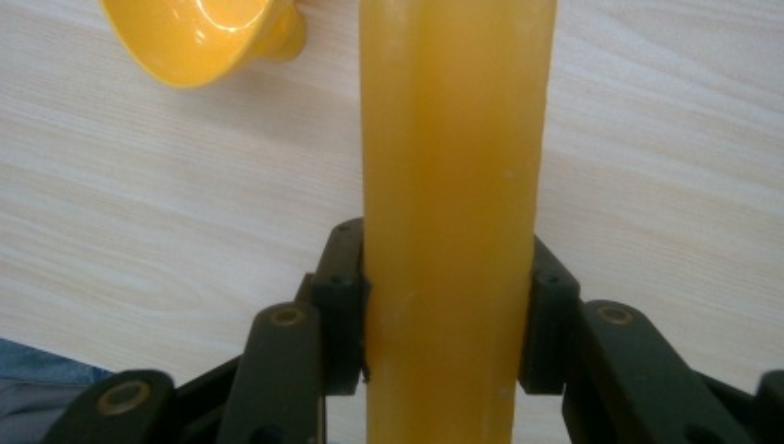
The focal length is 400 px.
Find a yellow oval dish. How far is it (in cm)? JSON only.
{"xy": [189, 39], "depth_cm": 16.0}
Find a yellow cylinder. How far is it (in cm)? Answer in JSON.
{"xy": [455, 52], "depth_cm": 6.2}
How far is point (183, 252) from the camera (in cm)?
21.9
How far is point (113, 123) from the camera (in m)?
0.207
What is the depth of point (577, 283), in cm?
7.5
